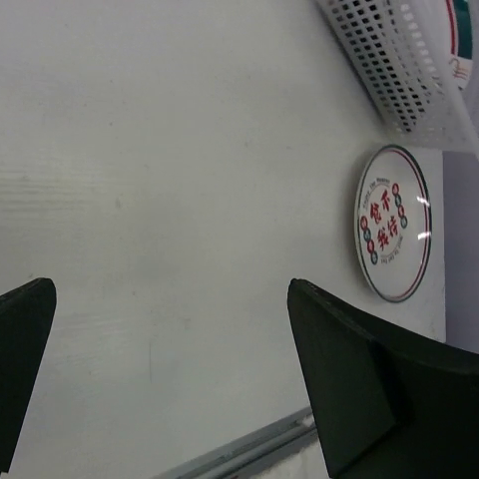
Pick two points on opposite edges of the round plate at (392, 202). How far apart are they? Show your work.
Actual size ≈ 19.4 cm
Edges: (393, 145), (393, 301)
Apparent size = 301 − 145 = 156 px
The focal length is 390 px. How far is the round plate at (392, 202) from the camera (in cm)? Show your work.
Depth = focal length × actual size ÷ apparent size = 390 × 19.4 ÷ 156 = 48.5 cm
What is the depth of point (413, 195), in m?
0.532
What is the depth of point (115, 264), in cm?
26.9
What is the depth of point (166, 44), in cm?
29.4
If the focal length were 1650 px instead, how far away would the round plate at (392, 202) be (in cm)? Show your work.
Depth = focal length × actual size ÷ apparent size = 1650 × 19.4 ÷ 156 = 205.2 cm
